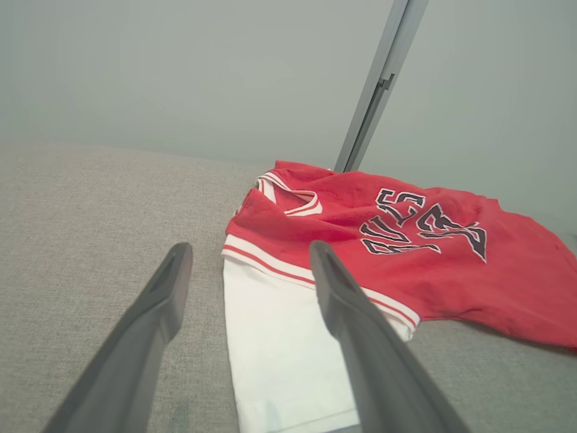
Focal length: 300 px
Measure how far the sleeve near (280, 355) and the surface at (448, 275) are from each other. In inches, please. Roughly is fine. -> About 7 inches
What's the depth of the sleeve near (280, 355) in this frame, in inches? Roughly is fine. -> About 7 inches
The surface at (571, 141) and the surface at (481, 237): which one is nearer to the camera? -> The surface at (481, 237)
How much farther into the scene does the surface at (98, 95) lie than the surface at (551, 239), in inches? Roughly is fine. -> About 6 inches
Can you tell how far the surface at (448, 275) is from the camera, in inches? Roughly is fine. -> About 10 inches
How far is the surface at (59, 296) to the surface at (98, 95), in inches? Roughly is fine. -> About 21 inches
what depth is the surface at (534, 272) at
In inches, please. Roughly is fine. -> About 13 inches
